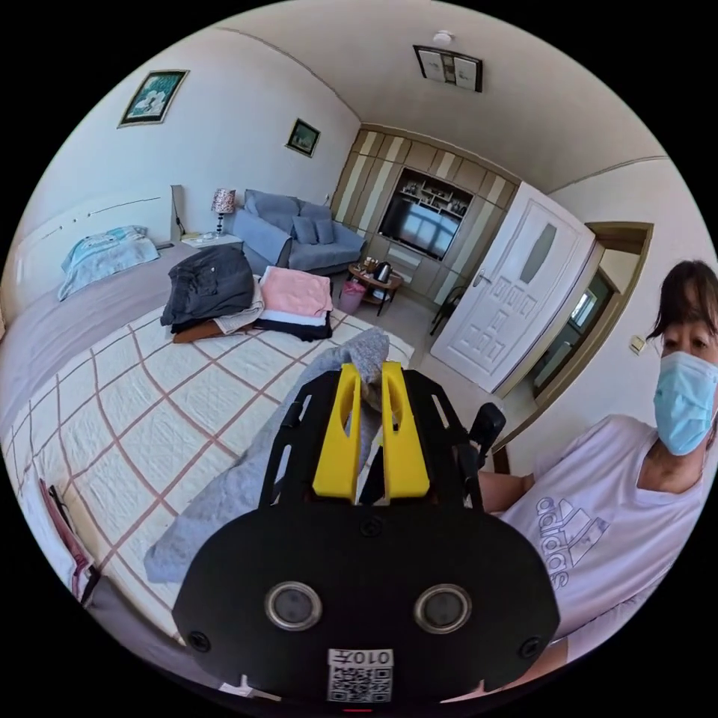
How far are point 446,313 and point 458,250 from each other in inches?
58.19

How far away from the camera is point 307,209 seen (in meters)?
2.663

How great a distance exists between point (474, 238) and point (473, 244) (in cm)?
11.7

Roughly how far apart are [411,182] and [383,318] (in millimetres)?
2890

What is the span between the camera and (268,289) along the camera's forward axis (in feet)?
2.582

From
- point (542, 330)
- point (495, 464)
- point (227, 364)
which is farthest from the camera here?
point (542, 330)

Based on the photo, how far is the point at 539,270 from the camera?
158.1 centimetres

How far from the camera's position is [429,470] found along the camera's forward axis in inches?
2.59

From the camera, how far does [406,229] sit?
3449mm

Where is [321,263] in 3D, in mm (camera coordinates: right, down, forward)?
(-539, -1390, 2622)

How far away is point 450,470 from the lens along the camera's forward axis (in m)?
0.065

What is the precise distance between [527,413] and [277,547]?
3530mm

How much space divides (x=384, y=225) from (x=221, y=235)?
2.976 metres

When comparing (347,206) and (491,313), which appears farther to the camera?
(347,206)

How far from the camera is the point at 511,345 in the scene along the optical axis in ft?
6.870

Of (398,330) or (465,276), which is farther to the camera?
(465,276)

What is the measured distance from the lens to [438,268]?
3.561 meters

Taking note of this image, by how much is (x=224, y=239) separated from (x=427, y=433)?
2.504 m

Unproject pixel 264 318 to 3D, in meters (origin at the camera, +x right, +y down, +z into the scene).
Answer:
(-0.386, -0.190, 0.778)

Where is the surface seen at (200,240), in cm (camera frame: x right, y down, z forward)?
(-152.7, -119.4, 142.2)

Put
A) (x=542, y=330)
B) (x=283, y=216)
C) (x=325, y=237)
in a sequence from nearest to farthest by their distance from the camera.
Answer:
(x=542, y=330), (x=283, y=216), (x=325, y=237)

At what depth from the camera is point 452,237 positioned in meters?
3.253

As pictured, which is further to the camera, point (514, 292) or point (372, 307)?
point (372, 307)
